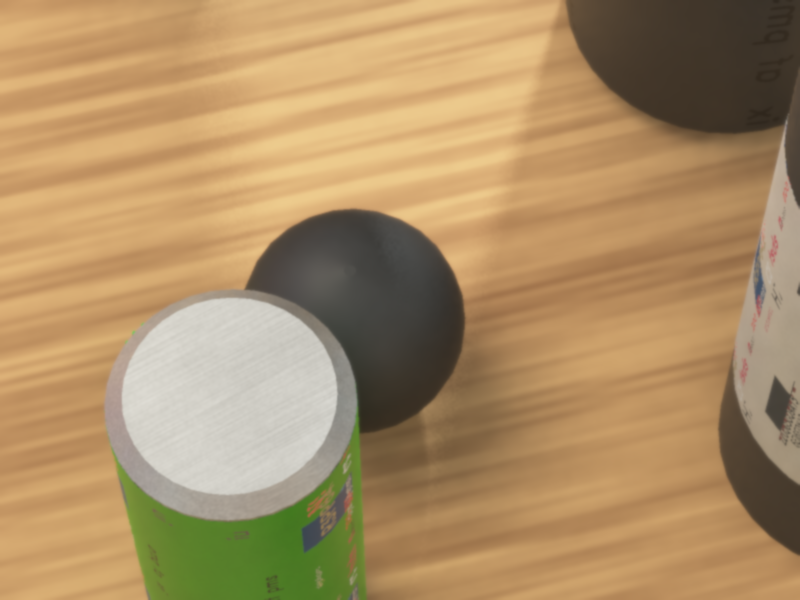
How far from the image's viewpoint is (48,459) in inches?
29.17

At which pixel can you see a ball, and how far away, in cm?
(373, 304), 69.9 cm

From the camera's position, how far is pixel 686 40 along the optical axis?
73.7 cm

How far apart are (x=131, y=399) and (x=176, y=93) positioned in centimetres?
20.2

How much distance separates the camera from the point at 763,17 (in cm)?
72.1

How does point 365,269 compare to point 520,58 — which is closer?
point 365,269

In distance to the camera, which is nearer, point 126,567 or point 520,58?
point 126,567

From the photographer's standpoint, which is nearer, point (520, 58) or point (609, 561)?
point (609, 561)

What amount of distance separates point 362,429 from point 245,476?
0.126 meters

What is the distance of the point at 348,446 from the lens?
1.975ft

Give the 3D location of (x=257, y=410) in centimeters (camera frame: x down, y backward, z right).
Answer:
(2.3, -60.0, -3.0)

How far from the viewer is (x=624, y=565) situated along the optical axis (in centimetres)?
72.7

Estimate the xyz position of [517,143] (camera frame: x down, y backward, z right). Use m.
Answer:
(-0.042, -0.781, 0.032)

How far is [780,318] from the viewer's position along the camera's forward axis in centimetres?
64.3

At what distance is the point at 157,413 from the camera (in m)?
0.600

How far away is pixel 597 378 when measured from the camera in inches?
29.52

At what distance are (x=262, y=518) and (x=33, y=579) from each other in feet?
0.485
